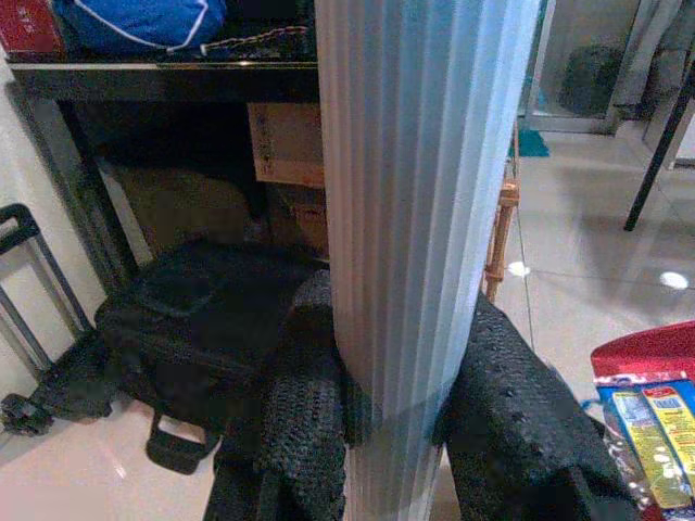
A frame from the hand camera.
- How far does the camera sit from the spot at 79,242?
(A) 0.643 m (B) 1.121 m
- B
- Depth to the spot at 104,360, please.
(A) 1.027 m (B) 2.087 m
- A
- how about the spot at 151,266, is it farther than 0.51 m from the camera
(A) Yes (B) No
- A
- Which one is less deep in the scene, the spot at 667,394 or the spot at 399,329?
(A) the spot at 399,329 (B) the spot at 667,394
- A
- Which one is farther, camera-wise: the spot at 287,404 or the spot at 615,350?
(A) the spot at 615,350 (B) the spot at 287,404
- A
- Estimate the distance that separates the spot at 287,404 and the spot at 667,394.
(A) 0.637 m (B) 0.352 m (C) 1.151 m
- A
